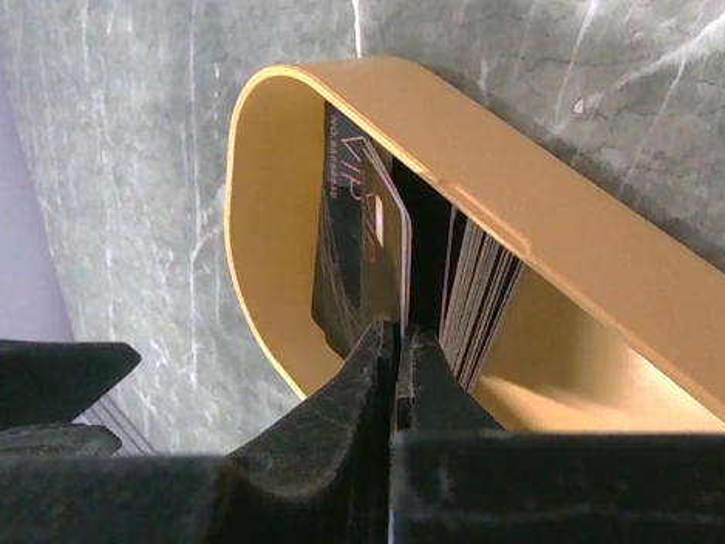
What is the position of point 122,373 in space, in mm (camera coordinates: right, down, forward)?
(-114, 48, 336)

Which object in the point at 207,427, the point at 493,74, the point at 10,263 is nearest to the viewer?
the point at 493,74

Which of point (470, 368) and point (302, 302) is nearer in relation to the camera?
point (470, 368)

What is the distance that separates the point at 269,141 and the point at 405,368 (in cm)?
10.7

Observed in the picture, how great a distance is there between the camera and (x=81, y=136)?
477 mm

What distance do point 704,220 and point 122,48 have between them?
1.074 ft

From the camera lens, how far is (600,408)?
176 mm

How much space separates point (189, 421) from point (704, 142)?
1.363 feet

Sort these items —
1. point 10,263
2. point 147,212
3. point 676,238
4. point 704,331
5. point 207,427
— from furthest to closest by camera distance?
point 10,263
point 207,427
point 147,212
point 676,238
point 704,331

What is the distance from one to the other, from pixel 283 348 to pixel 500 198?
0.109 metres

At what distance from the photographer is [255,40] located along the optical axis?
0.260 meters

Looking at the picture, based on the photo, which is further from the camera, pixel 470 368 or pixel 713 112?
pixel 470 368

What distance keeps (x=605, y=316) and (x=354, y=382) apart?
0.045 m

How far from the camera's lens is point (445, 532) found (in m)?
0.031

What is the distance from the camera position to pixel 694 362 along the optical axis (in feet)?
0.360

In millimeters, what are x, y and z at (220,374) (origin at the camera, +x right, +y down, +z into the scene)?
(-81, 60, 402)

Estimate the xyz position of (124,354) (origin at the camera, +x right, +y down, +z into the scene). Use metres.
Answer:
(-0.112, 0.039, 0.334)

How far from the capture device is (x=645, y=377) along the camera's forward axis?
162 mm

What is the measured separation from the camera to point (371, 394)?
4.05 inches

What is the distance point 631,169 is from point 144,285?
0.381 metres

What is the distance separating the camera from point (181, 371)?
0.457m

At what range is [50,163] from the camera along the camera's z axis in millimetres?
566

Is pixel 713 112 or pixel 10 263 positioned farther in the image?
pixel 10 263
